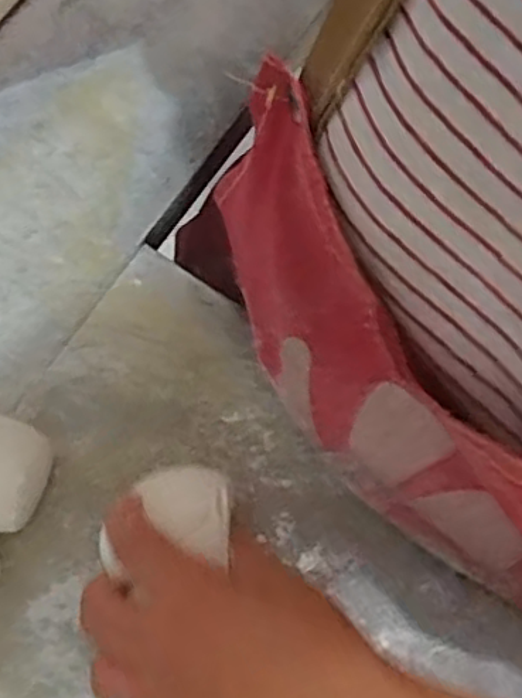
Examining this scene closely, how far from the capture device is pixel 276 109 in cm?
34.1

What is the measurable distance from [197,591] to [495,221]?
0.616 ft

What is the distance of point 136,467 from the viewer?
0.43 metres

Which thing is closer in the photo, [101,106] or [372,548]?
[372,548]

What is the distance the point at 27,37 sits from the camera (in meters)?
0.50

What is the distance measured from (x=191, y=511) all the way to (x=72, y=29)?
327 mm

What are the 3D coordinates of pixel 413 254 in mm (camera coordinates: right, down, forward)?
(55, -35, 292)

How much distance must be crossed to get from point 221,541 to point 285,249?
13.7 centimetres

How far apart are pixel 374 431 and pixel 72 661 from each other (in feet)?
0.63

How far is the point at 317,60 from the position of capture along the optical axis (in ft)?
1.00

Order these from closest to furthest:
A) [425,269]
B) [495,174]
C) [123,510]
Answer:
[495,174]
[425,269]
[123,510]

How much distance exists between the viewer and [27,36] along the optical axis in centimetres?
49.6

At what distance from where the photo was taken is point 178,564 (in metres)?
0.34

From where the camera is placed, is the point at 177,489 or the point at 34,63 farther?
the point at 34,63

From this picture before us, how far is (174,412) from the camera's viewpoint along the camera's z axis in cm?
44.0

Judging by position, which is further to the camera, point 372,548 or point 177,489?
point 372,548

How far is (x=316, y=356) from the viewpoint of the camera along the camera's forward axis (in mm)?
374

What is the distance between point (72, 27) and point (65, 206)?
13.0 centimetres

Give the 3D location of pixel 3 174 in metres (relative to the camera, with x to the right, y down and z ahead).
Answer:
(-0.158, -0.107, 0.466)

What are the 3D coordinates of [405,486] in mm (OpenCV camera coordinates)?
(65, 62, 373)

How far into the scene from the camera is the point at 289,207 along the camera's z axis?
357 millimetres

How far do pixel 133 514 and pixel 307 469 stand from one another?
0.380ft

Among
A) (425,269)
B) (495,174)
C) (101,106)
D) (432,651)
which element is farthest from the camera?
(101,106)
